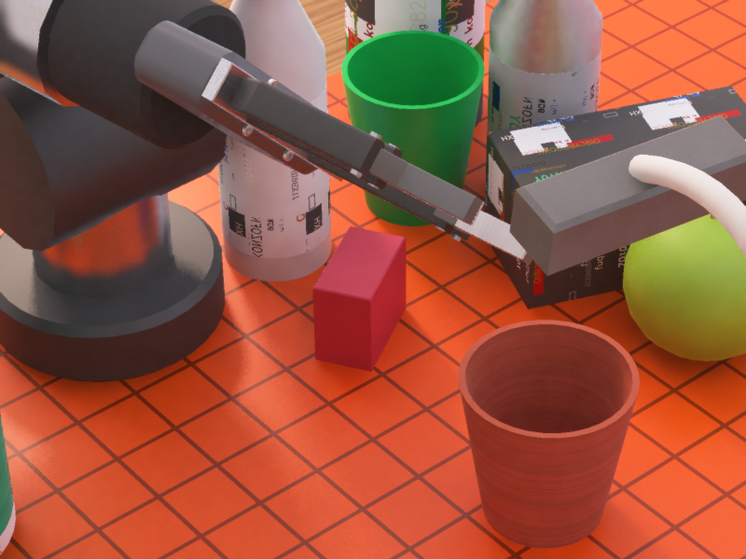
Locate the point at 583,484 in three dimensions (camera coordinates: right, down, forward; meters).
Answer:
(0.090, 0.088, 0.985)

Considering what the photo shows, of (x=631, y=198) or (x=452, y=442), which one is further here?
(x=452, y=442)

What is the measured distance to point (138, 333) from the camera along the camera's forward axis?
42.82 inches

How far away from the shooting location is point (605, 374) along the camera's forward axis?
3.322ft

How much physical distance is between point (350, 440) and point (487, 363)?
0.093 m

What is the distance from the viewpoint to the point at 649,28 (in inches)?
53.16

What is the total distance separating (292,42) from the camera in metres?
1.090

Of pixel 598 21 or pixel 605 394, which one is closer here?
pixel 605 394

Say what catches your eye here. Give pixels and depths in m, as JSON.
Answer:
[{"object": "cup", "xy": [416, 81], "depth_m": 1.211}]

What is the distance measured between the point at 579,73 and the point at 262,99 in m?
0.362

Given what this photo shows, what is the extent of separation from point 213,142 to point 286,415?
0.440 ft

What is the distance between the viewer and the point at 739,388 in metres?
1.096

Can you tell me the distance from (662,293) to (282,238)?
19.9cm

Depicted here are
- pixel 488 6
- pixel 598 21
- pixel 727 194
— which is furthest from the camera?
pixel 488 6

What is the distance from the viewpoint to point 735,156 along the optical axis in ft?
2.712

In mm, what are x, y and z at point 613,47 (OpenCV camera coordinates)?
(140, -135, 1334)

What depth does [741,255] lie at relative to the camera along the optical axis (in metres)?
1.067

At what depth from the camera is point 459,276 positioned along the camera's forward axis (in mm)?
1167
